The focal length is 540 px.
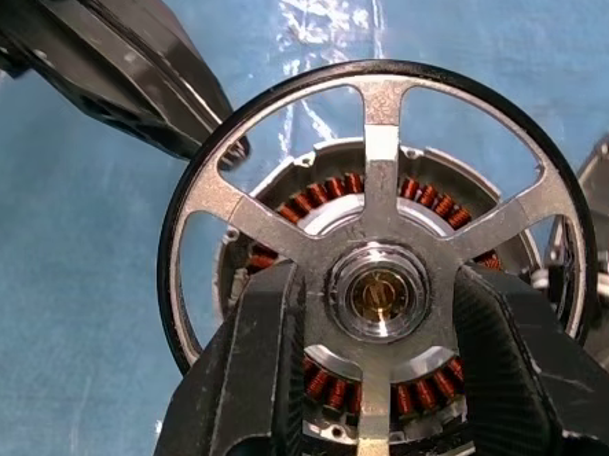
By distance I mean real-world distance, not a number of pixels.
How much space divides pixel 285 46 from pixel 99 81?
13.2 cm

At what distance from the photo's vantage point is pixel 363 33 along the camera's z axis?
0.808 ft

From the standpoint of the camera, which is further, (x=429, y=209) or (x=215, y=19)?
(x=215, y=19)

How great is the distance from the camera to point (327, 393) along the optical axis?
0.110 m

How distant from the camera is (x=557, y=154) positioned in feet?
0.309

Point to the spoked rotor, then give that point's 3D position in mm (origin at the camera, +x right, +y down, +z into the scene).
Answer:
[378, 271], at (13, 8, 97)

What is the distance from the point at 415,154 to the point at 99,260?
12.4 cm

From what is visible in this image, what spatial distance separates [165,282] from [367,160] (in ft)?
0.141

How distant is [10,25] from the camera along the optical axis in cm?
12.8

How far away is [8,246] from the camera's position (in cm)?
19.6

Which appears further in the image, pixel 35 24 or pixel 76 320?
pixel 76 320

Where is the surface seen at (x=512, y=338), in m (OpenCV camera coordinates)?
(0.028, 0.015, 0.072)

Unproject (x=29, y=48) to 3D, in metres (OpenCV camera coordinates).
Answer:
(-0.065, -0.042, 0.128)

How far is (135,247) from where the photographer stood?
0.195 meters

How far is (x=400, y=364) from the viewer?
100 mm

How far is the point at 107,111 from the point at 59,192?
0.295 feet

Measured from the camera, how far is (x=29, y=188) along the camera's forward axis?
20.7 centimetres

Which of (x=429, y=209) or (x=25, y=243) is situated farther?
(x=25, y=243)
